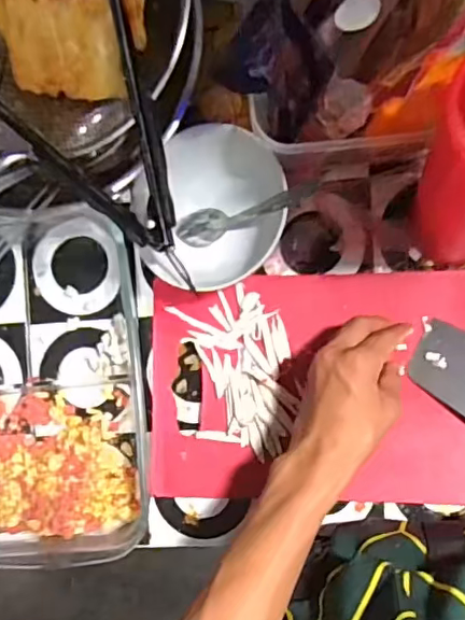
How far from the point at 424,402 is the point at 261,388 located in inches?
5.16

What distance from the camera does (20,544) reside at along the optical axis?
1.604 feet

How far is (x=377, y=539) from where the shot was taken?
0.405 meters

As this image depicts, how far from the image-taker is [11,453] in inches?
20.13

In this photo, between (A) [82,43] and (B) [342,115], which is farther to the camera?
(A) [82,43]

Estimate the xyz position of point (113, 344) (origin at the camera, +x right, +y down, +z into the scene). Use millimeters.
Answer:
(-100, 32, 510)

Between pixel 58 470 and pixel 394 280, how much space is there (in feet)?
1.045

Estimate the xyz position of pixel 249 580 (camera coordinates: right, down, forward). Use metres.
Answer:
(0.010, 0.165, 0.345)

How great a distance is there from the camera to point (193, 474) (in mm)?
492

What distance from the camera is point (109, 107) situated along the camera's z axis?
480 mm

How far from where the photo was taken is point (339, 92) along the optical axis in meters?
0.394

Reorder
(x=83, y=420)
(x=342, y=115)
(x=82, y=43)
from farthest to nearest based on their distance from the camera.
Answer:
(x=83, y=420), (x=82, y=43), (x=342, y=115)

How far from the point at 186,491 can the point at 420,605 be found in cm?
21.5

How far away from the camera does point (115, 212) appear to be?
432mm

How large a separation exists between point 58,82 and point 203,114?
4.67 inches

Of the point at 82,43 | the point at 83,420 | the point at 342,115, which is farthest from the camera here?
the point at 83,420

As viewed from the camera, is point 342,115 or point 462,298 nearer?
point 342,115

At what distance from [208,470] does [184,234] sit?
19.5cm

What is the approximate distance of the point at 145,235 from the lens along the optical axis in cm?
42.5

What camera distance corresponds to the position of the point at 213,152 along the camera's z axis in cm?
48.5

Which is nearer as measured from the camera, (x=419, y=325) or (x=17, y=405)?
(x=419, y=325)

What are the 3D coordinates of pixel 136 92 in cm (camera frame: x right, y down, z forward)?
(-6.3, -14.0, 42.9)

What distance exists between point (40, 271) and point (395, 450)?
1.123ft
